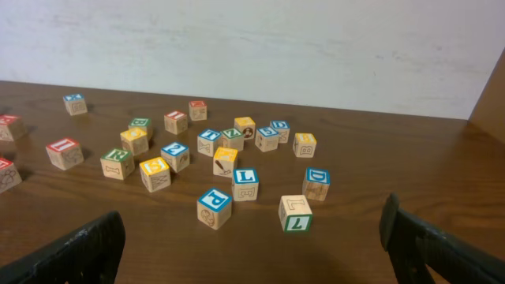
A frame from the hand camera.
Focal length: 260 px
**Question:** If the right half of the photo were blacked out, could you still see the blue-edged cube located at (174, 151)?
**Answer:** yes

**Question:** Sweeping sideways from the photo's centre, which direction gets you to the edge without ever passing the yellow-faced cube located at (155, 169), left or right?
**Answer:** right

